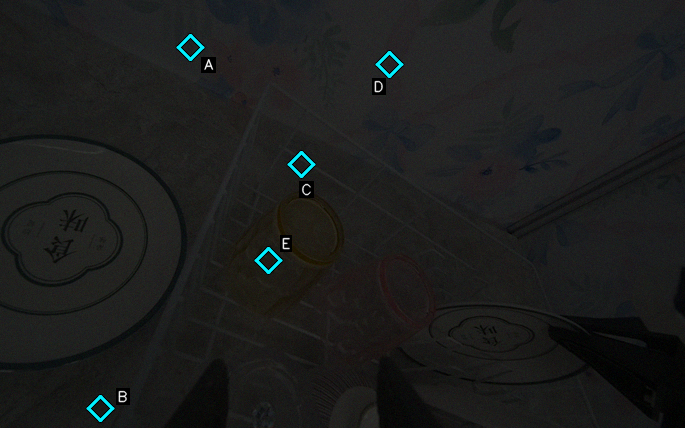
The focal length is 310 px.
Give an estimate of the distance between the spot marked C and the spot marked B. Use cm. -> 34.0
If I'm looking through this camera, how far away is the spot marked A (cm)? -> 38.2
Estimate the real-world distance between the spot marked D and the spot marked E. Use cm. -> 35.7
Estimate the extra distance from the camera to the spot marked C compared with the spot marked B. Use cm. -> 26.2
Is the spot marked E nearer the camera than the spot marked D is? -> yes
